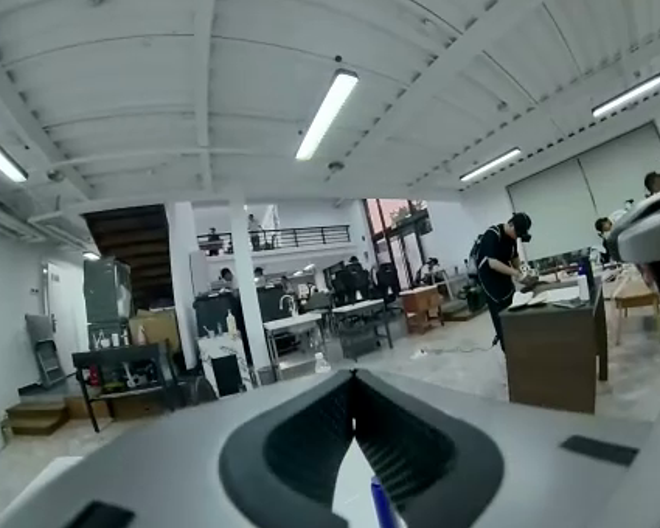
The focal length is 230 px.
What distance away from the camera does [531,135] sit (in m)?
2.83

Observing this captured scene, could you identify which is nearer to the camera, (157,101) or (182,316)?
(157,101)

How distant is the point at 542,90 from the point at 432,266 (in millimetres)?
3807

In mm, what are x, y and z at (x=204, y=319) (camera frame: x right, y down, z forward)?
(-1600, 700, 2793)

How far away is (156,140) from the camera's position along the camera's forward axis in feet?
6.44

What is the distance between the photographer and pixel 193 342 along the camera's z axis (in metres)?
2.87

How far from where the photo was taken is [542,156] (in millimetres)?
3380

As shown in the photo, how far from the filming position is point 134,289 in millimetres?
3407

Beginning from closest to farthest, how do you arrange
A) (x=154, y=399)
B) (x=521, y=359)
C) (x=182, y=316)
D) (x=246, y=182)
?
(x=521, y=359), (x=154, y=399), (x=182, y=316), (x=246, y=182)

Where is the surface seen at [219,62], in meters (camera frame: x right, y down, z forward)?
(-0.863, -1.510, 1.375)

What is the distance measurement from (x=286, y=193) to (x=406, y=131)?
189.7cm

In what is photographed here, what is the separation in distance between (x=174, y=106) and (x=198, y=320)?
2394 mm

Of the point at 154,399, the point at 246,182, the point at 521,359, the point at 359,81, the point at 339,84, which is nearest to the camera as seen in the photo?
the point at 521,359

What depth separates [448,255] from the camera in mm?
5346

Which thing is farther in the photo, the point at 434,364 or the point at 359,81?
the point at 434,364

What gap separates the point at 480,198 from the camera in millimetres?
4576

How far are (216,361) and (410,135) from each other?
11.612 ft

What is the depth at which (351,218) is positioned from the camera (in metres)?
5.25

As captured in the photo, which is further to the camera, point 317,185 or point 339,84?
point 317,185

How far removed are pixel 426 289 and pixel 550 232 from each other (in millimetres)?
3060

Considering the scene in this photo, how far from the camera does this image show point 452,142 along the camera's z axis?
9.775 feet

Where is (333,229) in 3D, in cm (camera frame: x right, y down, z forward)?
(6.7, -79.8, 531.9)

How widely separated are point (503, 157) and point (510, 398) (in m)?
3.53
